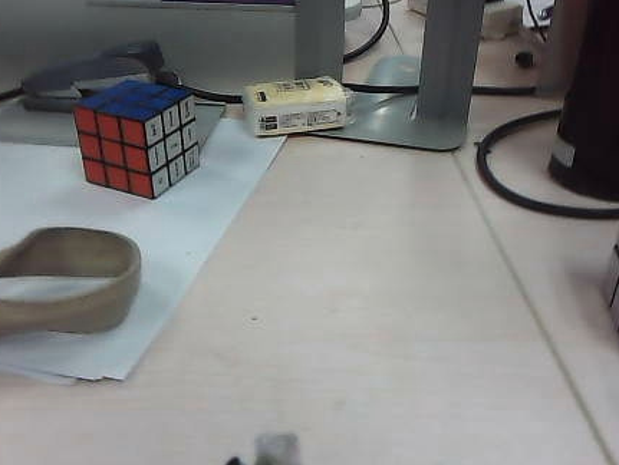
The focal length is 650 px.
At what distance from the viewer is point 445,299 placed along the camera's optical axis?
0.36 meters

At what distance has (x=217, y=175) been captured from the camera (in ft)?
1.56

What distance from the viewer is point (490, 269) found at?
0.38 meters

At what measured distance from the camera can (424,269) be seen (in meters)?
0.38

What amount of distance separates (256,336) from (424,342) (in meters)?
0.09

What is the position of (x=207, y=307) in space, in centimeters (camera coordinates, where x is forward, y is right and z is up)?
(35.1, -5.5, -4.0)

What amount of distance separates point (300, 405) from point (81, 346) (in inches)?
4.51

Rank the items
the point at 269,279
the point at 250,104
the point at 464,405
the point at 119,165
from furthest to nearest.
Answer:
the point at 250,104
the point at 119,165
the point at 269,279
the point at 464,405

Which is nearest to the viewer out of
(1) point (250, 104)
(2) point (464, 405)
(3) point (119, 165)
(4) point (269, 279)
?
(2) point (464, 405)

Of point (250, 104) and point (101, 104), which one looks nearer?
point (101, 104)

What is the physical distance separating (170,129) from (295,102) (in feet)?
0.39

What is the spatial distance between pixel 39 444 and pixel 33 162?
27.3cm

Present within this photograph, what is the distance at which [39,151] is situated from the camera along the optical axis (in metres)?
0.51

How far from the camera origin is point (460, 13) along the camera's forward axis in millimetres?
504

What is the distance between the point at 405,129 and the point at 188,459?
35.0 cm

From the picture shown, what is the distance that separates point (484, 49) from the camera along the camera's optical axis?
73.2 cm

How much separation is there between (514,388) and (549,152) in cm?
26.8

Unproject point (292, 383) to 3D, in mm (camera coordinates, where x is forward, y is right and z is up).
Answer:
(305, -8, -70)

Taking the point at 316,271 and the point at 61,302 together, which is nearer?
the point at 61,302

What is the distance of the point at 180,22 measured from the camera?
0.56m

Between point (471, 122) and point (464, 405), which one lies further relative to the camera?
point (471, 122)

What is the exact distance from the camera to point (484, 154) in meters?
0.50

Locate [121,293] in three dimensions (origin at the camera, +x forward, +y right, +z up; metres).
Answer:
(0.328, -0.094, -0.030)
